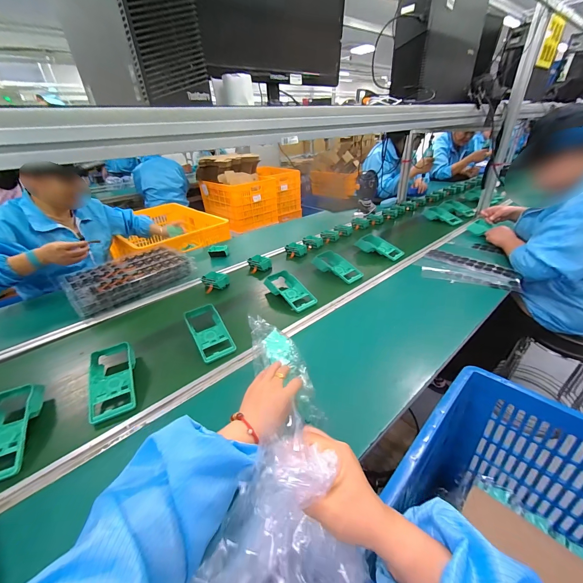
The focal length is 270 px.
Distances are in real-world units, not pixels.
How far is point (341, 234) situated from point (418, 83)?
2.012 ft

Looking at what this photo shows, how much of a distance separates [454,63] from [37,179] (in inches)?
59.23

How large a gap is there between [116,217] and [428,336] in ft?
4.644

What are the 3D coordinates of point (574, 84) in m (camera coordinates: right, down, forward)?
(1.808, -1.320, 1.724)

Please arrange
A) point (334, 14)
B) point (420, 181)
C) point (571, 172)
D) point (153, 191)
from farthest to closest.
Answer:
point (153, 191)
point (420, 181)
point (571, 172)
point (334, 14)

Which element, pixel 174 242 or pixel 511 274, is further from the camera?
pixel 174 242

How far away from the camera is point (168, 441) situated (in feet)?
0.975

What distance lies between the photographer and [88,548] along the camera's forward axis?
22.1 cm

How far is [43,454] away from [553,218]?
4.731 ft

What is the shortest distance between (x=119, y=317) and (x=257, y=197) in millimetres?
1865

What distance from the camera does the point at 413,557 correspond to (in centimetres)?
23.1

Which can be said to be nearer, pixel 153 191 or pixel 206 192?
pixel 153 191

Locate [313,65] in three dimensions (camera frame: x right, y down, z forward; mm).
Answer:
(68, -686, 822)

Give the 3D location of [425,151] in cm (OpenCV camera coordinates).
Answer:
(90.3, -94.0, 181.7)

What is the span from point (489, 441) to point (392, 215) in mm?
1219

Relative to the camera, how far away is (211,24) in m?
0.694

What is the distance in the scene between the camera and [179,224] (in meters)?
1.328

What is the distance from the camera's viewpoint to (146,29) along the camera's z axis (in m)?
0.377

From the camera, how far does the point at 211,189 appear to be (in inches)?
102.64

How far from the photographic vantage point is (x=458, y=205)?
1534 mm

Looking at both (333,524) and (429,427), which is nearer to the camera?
(333,524)

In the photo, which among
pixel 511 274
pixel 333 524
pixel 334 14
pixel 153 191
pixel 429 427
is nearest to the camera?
pixel 333 524

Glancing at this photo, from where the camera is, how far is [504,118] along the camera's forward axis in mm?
1232
